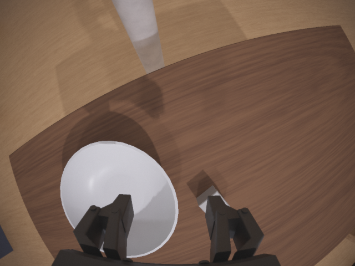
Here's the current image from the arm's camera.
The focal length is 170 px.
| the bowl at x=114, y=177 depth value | 0.22 m |
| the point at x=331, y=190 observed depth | 0.22 m |
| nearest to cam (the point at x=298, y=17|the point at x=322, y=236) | the point at x=322, y=236 |
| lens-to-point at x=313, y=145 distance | 0.22 m |
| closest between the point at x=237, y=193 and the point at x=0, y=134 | the point at x=237, y=193 |
